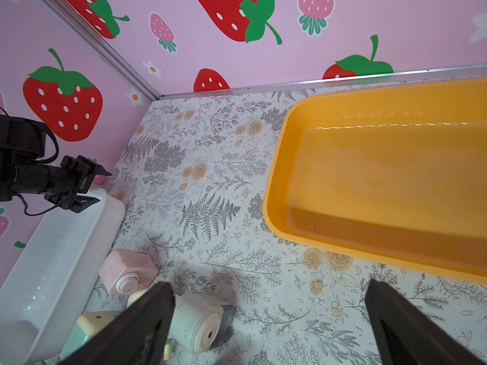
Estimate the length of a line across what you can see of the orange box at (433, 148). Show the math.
True size: about 25.7 cm
Endpoints: (410, 269), (447, 81)
Size in the image = sqrt((447 - 410)^2 + (269 - 81)^2) = 192 px
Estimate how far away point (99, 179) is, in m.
0.672
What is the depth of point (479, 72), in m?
0.361
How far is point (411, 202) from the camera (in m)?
0.311
